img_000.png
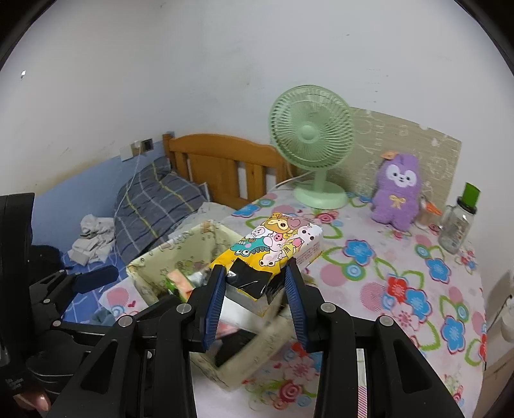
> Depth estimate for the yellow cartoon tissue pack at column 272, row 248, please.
13.3 cm.
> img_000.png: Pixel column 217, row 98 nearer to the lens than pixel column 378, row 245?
No.
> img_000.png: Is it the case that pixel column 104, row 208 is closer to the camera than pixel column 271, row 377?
No.
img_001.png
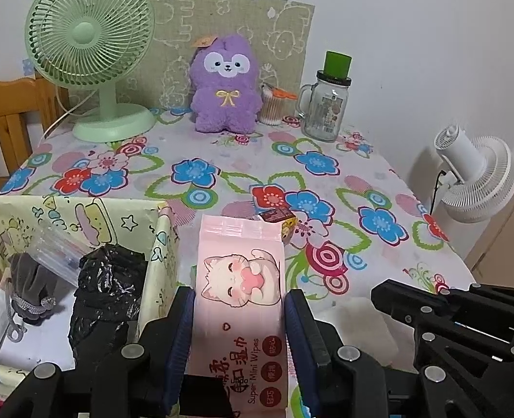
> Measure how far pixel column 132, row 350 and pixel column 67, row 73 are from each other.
47.0 cm.
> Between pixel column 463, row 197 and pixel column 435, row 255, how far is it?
47.0 cm.
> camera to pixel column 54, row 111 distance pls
55.3 cm.
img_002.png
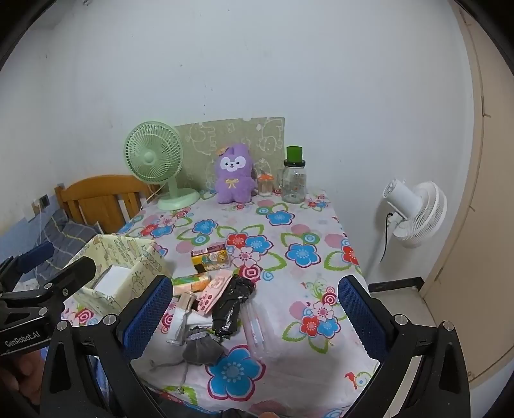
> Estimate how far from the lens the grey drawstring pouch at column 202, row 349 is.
22.5 cm.
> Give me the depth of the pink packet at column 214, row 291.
30.0 cm.
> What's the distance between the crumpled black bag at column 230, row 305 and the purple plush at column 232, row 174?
47.7 cm.
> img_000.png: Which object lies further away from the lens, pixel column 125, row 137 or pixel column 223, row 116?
Pixel column 125, row 137.
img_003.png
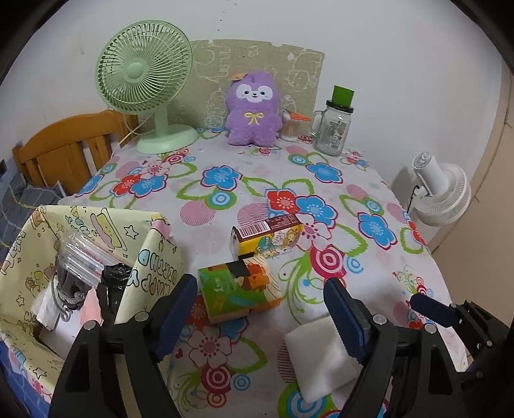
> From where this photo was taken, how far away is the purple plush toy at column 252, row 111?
41.1 cm.
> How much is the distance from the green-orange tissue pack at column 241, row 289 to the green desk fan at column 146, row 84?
39.3 cm.
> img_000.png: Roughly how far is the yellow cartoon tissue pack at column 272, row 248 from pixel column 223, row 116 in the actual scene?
87.4 cm.
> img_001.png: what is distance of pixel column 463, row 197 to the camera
69.5 cm.
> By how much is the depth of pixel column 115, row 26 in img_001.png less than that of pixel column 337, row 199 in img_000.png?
19.2 cm.
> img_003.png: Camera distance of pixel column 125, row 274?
12.2 cm.
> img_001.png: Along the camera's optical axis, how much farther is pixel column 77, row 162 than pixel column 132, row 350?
35.3 cm.
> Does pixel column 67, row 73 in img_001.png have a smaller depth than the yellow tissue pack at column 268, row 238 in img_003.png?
No.
